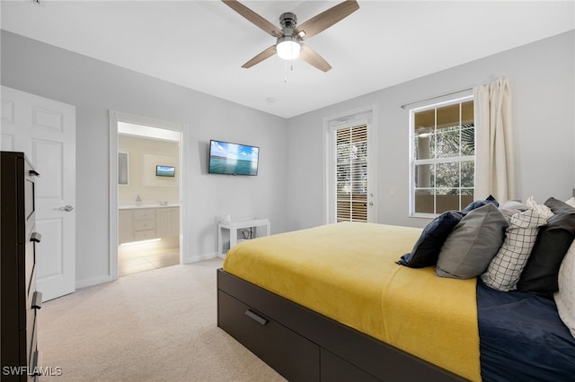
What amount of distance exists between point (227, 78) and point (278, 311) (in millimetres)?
3142

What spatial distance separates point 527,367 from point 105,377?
6.81 ft

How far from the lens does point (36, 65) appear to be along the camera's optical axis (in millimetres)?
2582

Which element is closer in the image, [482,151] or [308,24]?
[308,24]

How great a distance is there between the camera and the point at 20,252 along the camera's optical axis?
88cm

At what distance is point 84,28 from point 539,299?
12.8 feet

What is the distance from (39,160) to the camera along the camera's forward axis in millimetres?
2447

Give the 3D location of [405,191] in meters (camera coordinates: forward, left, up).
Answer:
(3.57, -1.75, -0.01)

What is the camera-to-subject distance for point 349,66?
3.10m

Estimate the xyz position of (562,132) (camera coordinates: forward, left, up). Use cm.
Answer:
(246, -281, 60)

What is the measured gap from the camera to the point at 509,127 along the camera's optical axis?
270 centimetres

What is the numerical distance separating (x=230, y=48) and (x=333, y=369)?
3045mm

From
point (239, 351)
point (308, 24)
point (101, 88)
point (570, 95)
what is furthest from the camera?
point (101, 88)

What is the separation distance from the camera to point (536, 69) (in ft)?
8.51

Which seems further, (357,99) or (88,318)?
(357,99)

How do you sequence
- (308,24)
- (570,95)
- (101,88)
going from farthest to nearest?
(101,88) → (570,95) → (308,24)

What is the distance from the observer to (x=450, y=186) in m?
3.29

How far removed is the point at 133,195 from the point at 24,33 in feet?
11.6

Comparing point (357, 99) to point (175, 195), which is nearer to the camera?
point (357, 99)

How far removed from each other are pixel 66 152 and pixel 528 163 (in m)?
5.07

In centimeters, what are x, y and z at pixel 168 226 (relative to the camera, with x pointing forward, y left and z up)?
(543, 267, -80)

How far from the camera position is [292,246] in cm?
186

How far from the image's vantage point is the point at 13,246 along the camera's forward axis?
0.86m
